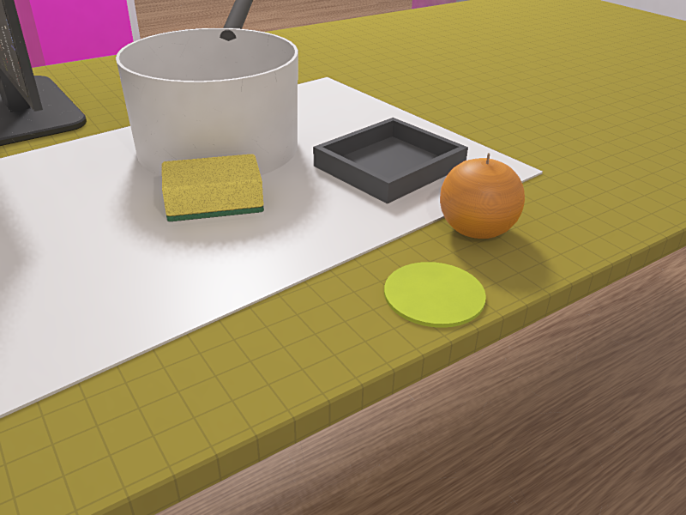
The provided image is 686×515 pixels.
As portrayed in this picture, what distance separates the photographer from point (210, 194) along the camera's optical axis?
24.46 inches

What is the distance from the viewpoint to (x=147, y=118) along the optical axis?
0.669 meters

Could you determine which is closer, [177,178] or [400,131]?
[177,178]

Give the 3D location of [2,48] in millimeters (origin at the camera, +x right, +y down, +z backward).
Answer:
(-350, -215, -649)

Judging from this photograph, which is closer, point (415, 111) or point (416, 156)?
point (416, 156)

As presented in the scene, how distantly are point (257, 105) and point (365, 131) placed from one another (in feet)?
0.500

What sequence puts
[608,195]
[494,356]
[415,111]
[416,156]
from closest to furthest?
[608,195]
[416,156]
[415,111]
[494,356]

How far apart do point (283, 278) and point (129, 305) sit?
0.425 feet

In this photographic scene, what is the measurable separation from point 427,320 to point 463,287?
0.058 meters

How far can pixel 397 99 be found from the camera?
92.4 cm

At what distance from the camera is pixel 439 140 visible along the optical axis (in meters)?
0.746

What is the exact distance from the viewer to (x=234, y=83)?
63.9 centimetres

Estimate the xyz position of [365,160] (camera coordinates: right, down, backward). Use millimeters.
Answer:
(27, -113, -743)

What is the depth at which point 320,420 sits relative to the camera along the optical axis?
445mm

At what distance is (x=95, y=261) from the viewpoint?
1.874 ft

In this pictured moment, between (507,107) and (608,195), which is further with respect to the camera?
(507,107)

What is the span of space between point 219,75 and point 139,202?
24.7 cm

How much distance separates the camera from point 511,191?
1.884 ft

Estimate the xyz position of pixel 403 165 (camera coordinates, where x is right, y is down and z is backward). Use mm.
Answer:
(70, -107, -735)

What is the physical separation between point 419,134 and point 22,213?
44.8cm

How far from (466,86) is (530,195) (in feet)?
1.137

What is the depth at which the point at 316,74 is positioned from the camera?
101.3 cm

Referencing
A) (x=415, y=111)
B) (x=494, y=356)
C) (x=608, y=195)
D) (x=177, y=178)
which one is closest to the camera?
(x=177, y=178)
